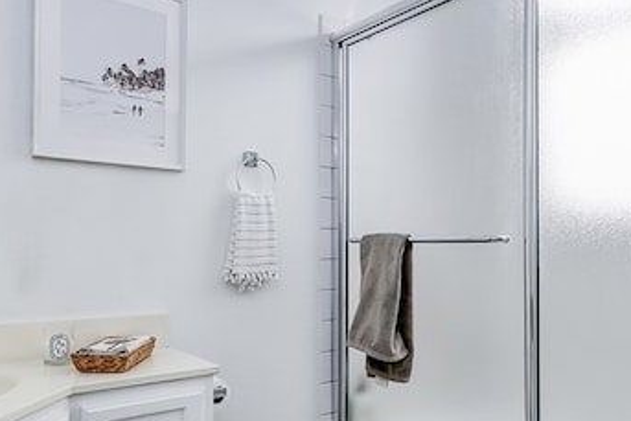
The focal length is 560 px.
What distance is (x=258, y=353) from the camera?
2036 mm

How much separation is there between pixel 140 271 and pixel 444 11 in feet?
4.43

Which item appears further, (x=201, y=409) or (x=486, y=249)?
(x=486, y=249)

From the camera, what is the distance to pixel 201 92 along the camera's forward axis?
6.39 feet

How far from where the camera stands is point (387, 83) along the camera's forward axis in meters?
2.18

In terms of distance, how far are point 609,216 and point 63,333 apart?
60.2 inches

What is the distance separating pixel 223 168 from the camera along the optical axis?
1986mm

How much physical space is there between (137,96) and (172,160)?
23 centimetres

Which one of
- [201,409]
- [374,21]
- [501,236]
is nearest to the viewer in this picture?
[201,409]

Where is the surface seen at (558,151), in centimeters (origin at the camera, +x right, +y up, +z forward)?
(68, 16, 163)

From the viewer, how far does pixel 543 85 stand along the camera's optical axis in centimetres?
167

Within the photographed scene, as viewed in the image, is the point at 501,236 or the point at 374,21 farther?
the point at 374,21

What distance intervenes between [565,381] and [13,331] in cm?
157

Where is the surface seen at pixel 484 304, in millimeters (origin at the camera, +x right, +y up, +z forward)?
(542, -308, 1820)

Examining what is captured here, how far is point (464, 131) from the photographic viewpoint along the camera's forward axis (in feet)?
6.25

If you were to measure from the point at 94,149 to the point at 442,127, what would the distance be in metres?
1.16

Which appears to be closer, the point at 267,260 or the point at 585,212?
the point at 585,212

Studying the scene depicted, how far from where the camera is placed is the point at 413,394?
2.03m

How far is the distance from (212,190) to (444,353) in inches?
39.1

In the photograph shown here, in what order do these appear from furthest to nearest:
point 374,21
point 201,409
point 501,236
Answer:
point 374,21, point 501,236, point 201,409

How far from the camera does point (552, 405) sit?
63.9 inches

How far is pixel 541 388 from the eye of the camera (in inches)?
64.5

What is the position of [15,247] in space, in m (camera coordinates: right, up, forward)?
(-0.86, -0.11, 1.55)
